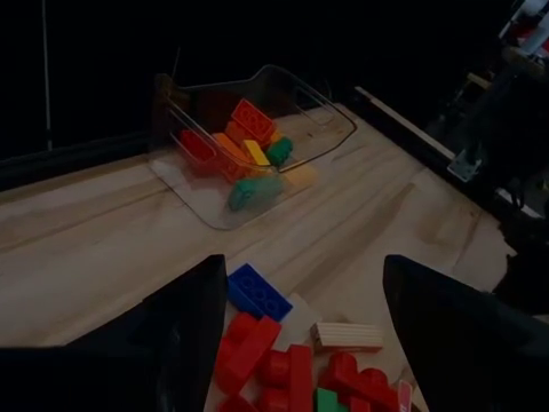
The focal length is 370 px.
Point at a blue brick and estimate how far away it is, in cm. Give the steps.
Position in the image: (255, 298)
Opposite edges: (243, 310), (268, 284)
Apparent size = √((268 - 243)² + (310 - 284)²) = 36 px
True size ≈ 3.6 cm
Distance = focal length × true size / apparent size = 370 × 3.6 / 36 = 37.0 cm
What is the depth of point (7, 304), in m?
0.283
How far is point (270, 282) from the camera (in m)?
0.404
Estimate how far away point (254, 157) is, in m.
0.502
